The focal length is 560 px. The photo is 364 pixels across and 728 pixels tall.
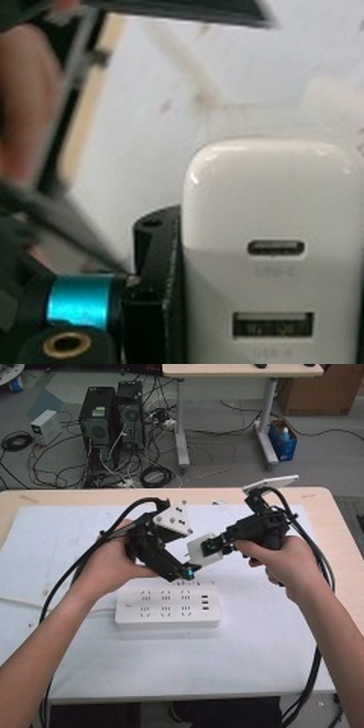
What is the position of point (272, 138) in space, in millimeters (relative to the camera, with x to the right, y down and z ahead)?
(15, -7, 90)

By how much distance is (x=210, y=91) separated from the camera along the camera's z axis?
44.8cm

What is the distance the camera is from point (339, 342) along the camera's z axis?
0.095 m

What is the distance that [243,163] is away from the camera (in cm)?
8.9

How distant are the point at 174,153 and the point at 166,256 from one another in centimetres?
38.2

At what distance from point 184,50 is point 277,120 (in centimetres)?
39.8

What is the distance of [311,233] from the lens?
0.297ft

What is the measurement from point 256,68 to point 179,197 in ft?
0.392

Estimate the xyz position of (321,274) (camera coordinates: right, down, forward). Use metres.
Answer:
(0.023, 0.016, 0.092)

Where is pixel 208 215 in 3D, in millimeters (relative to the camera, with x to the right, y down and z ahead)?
(4, 6, 91)

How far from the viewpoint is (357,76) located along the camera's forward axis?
33.6 centimetres

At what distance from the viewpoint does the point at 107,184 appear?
1.826 ft

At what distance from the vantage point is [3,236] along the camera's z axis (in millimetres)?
146

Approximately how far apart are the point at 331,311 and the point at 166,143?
15.59 inches

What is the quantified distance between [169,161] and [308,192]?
0.389m

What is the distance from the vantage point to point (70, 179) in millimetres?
622

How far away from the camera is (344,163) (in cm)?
8.8

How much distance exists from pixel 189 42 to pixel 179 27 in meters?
0.025
